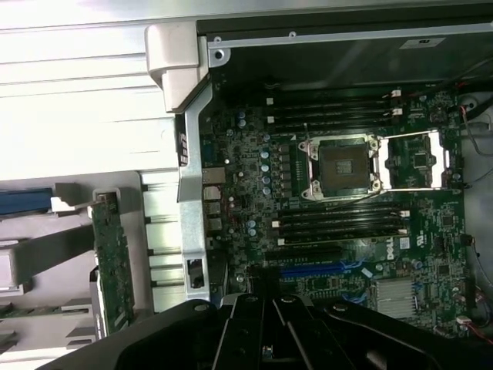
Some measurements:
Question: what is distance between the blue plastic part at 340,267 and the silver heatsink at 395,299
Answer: about 7.7 cm

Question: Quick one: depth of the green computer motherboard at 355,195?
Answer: about 35.2 cm

